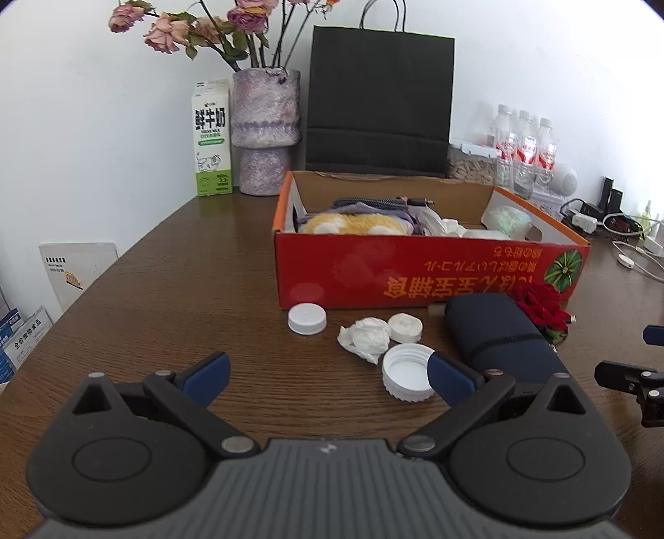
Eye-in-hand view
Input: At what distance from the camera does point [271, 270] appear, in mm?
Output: roughly 319 millimeters
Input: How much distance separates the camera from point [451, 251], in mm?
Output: roughly 233 millimeters
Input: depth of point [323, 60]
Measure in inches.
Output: roughly 17.1 inches
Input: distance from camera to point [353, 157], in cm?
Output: roughly 51.7 centimeters
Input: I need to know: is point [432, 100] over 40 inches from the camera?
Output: no
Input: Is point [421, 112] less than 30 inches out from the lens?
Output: yes
